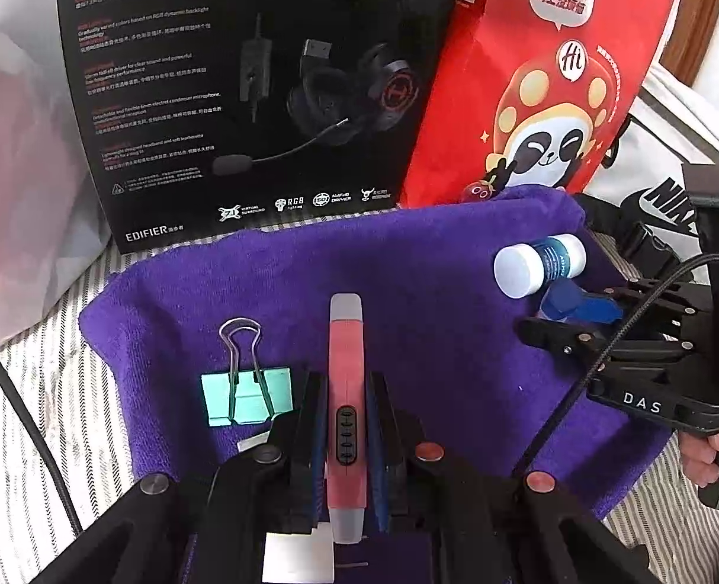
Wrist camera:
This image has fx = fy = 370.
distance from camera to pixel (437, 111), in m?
0.209

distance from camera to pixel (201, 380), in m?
0.161

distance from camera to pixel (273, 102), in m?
0.172

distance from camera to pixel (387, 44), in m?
0.166

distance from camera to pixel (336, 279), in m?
0.211

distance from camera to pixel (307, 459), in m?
0.076

